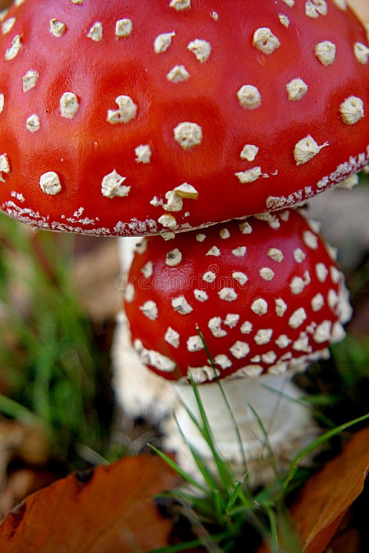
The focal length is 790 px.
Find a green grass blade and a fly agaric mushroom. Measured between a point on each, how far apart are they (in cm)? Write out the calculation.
Green grass blade: pixel (226, 402), depth: about 21.6 cm
Fly agaric mushroom: pixel (237, 318), depth: about 21.3 cm
Gap across the image: about 2.3 cm
Depth gap = 21.6 - 21.3 = 0.3 cm
Straight-line distance = sqrt(gap across the image^2 + depth gap^2) = sqrt(2.3^2 + 0.3^2) = 2.3 cm
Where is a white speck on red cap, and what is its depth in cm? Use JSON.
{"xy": [307, 149], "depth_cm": 19.2}
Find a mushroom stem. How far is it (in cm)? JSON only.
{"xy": [242, 421], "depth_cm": 26.2}
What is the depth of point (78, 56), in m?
0.193
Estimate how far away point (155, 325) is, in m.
0.221
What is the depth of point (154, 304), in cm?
22.0
